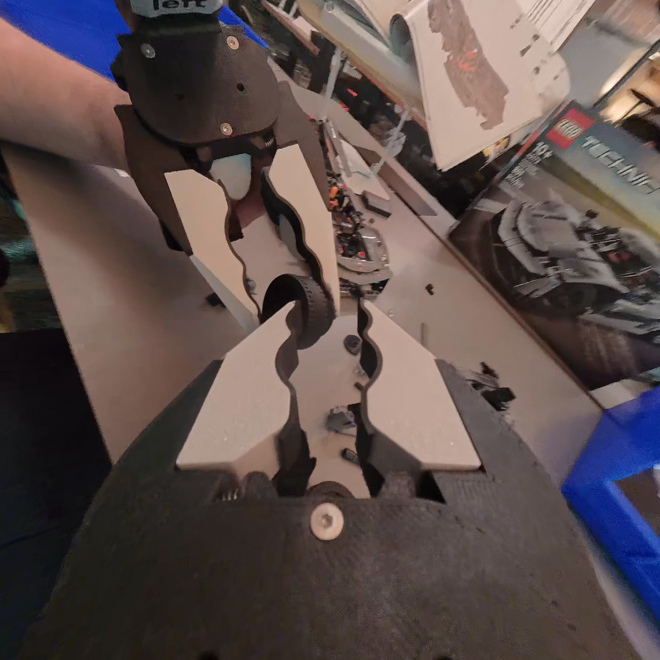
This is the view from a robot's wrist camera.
> ok so the spot at pixel [577, 175] and the spot at pixel [456, 415], which one is further away from the camera in this shot
Answer in a sentence.
Of the spot at pixel [577, 175] and the spot at pixel [456, 415], the one sitting further away is the spot at pixel [577, 175].
> What's the depth of the spot at pixel [606, 88] in this frame in centimeters? No need to be exact. Answer in a sentence.
The photo places the spot at pixel [606, 88] at a depth of 428 centimetres.
> In this picture, how far from the camera is the spot at pixel [175, 443] in centimeters? No need to be exact. Answer in a sentence.
The distance between the lens and the spot at pixel [175, 443] is 7 centimetres.
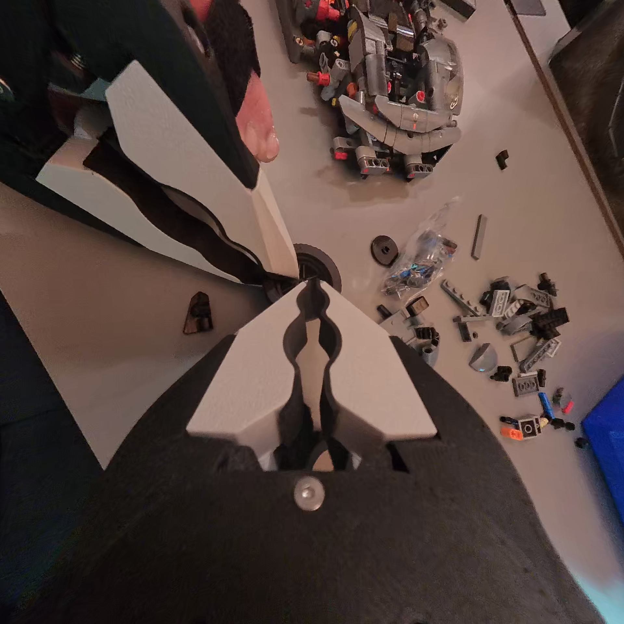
> ok so the spot at pixel [432, 410] and the spot at pixel [291, 95], which one is further away from the camera in this shot
Answer in a sentence.
Of the spot at pixel [432, 410] and the spot at pixel [291, 95], the one sitting further away is the spot at pixel [291, 95].
> What's the depth of the spot at pixel [571, 560] in this frame in centimeters? No need to be exact. Answer in a sentence.
The photo places the spot at pixel [571, 560] at a depth of 22 centimetres.
> In this picture, how far from the camera is the spot at pixel [150, 302] in centimeters? No need to be exact. Answer in a sentence.
The distance between the lens and the spot at pixel [150, 302] is 14 centimetres.
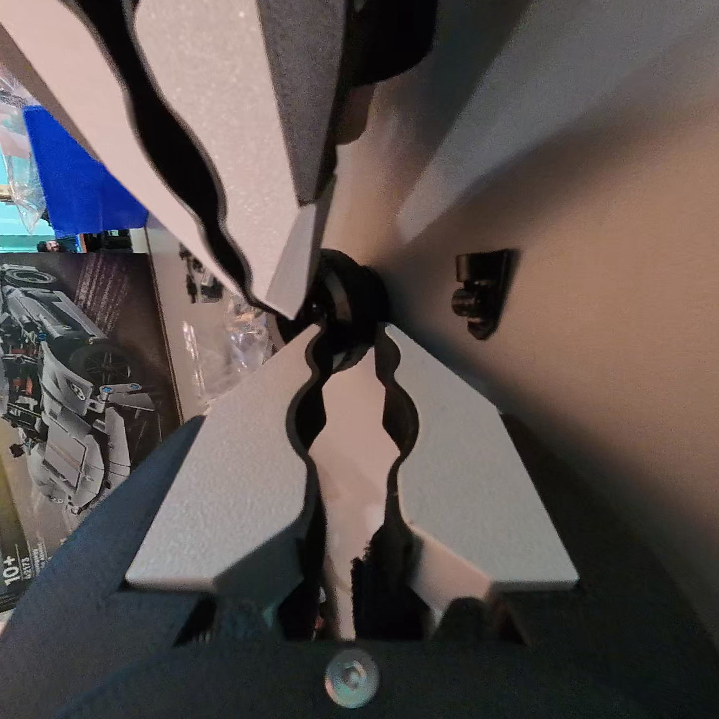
> ok so the spot at pixel [59, 571] and the spot at pixel [119, 421], which one is further away from the camera in this shot
Answer in a sentence.
Of the spot at pixel [59, 571] and the spot at pixel [119, 421], the one sitting further away is the spot at pixel [119, 421].
> What's the depth of the spot at pixel [48, 196] in this frame in centimeters? No need to be exact. Answer in a sentence.
The photo places the spot at pixel [48, 196] at a depth of 44 centimetres.
> In this picture, how far from the camera is the spot at pixel [383, 632] in centimeters? No need to be exact. Answer in a sentence.
The distance between the lens and the spot at pixel [383, 632] is 16 centimetres.
